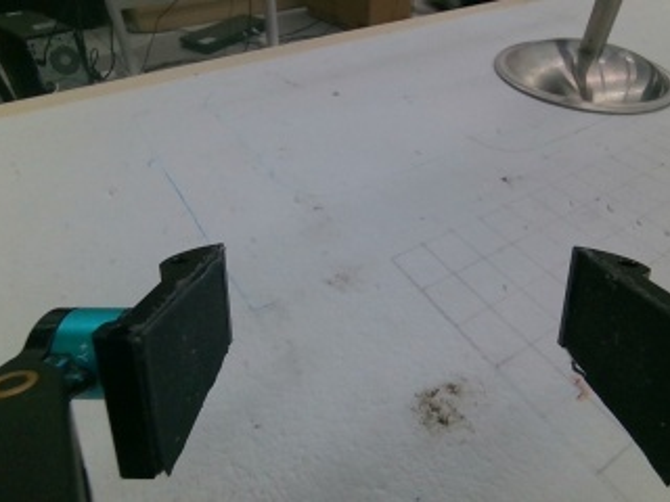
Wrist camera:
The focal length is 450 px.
(1) whether the spot at pixel (658, 151) is farther from the viewer than the spot at pixel (206, 434)
Solution: Yep
